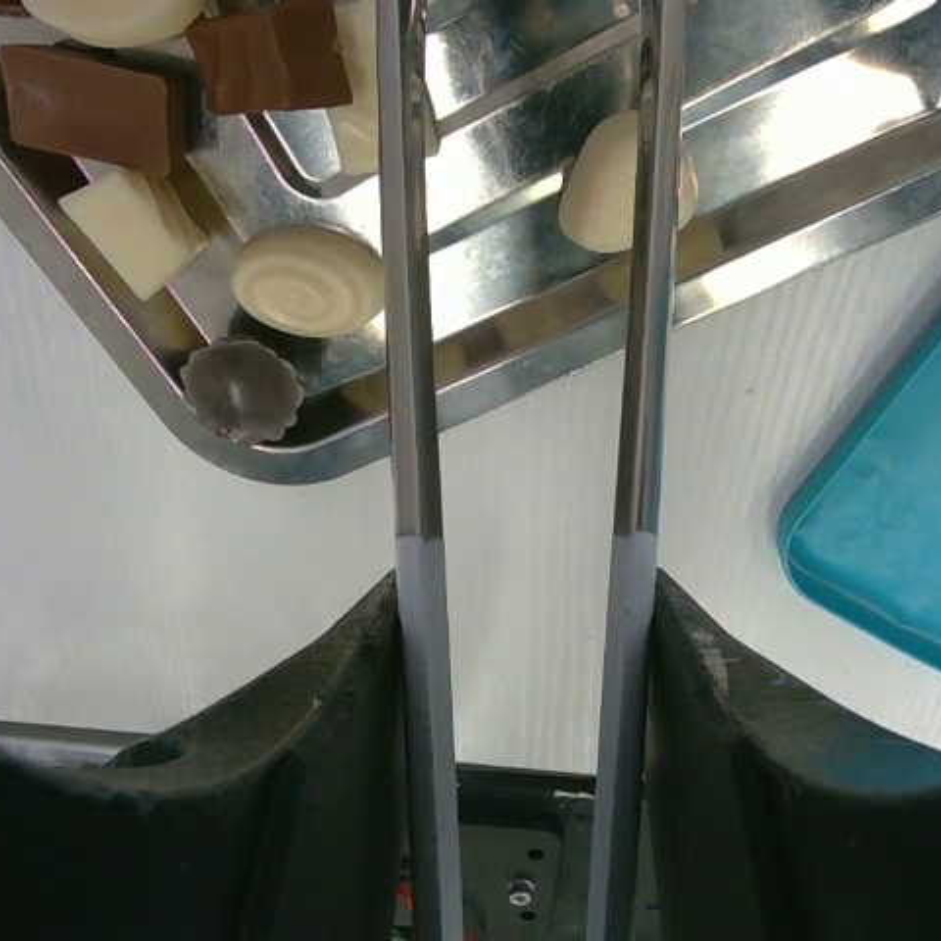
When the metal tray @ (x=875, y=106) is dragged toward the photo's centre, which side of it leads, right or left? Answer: left
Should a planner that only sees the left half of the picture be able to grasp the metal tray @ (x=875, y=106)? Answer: no
